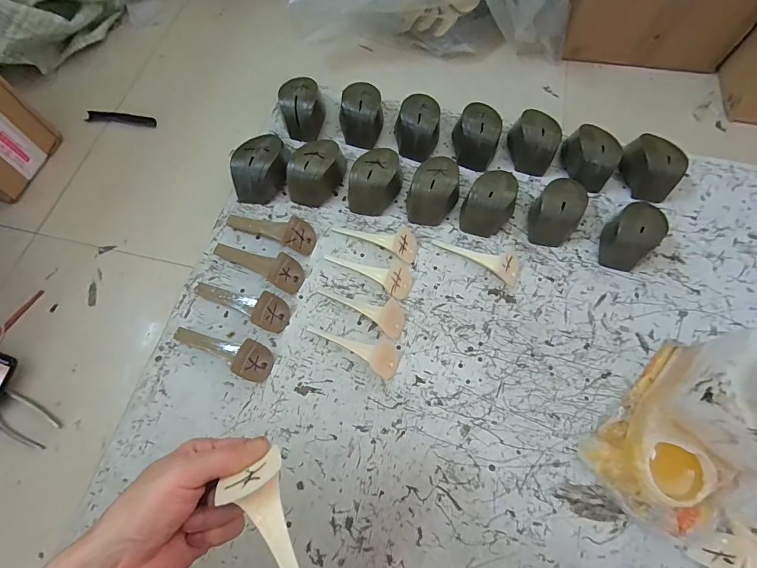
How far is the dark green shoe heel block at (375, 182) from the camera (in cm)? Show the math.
Edge pixels: (375, 148), (375, 216)
Actual size ≈ 10.7 cm
Size in the image = 216 - 148 = 68 px
Focal length ≈ 390 px
Depth = focal length · actual size / size in the image = 390 · 10.7 / 68 = 61.4 cm
